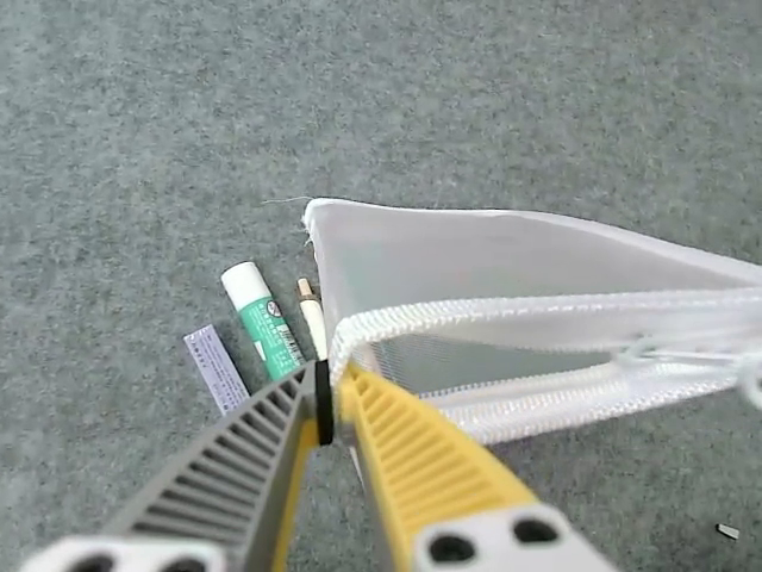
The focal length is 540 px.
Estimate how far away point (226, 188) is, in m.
0.31
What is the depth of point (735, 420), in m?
0.34
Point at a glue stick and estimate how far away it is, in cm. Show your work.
Pixel: (264, 325)
Endpoints: (245, 328), (278, 311)
Apparent span = √((278 - 245)² + (328 - 311)²) = 37 px
Physical span ≈ 1.9 cm
Depth = focal length · physical span / apparent span = 540 · 1.9 / 37 = 27.7 cm
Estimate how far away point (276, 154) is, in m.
0.32
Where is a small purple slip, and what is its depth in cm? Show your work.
Pixel: (217, 371)
Endpoints: (203, 376), (231, 361)
Apparent span = √((231 - 203)² + (376 - 361)²) = 32 px
Physical span ≈ 1.5 cm
Depth = focal length · physical span / apparent span = 540 · 1.5 / 32 = 25.3 cm
